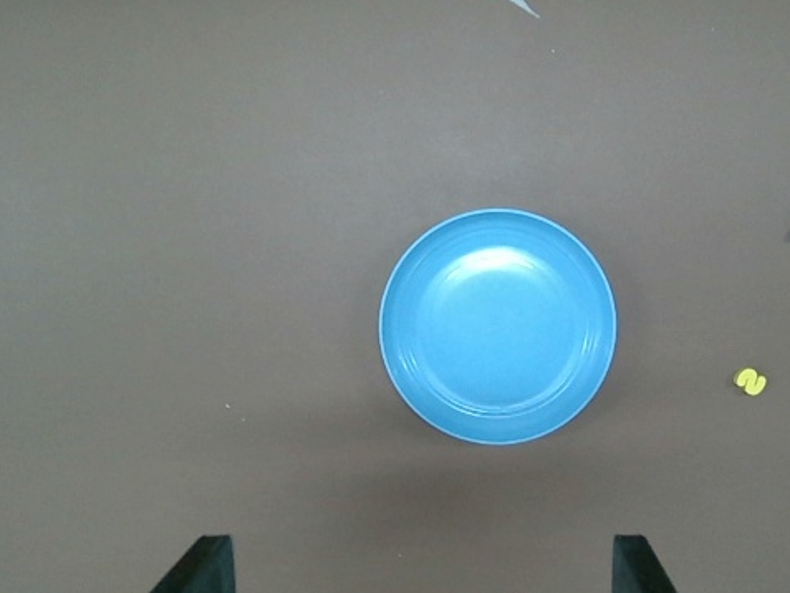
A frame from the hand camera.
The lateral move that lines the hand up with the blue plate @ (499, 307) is 0.038 metres right.
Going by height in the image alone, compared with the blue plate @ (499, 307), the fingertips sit lower.
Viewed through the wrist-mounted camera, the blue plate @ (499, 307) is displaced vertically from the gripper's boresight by 0.028 metres up.
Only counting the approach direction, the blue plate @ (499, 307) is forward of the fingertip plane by 0.390 metres.
